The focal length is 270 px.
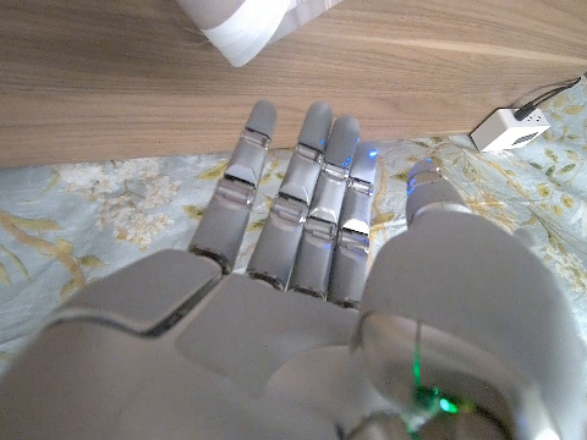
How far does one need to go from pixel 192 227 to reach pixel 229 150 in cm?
11.7

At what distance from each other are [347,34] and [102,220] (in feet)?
1.098

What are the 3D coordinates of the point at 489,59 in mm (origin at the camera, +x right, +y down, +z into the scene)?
(283, -214, 362)

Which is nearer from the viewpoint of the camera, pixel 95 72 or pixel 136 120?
pixel 95 72

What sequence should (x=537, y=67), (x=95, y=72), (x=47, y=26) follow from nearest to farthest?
(x=47, y=26) < (x=95, y=72) < (x=537, y=67)

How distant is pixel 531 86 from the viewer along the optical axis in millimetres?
445

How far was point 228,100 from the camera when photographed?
1.084 ft

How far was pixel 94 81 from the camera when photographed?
11.03 inches

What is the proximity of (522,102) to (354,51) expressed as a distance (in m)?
0.425

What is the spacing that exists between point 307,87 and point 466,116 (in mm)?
340

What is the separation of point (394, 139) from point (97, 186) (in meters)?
0.446

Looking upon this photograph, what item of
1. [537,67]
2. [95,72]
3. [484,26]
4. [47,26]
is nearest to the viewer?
[47,26]

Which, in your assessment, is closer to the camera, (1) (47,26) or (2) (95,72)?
(1) (47,26)

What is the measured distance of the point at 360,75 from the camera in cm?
33.8

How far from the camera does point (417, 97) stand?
0.400 meters

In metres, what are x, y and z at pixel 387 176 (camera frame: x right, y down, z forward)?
(0.147, -0.062, 0.408)

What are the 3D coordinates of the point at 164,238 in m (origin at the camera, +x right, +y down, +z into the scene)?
(-0.147, 0.021, 0.343)

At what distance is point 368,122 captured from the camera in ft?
1.392

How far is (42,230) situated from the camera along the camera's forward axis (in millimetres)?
334

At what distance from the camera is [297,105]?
14.13 inches

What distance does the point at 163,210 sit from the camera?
0.358 m

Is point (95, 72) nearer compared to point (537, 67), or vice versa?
point (95, 72)

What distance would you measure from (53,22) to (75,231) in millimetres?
191
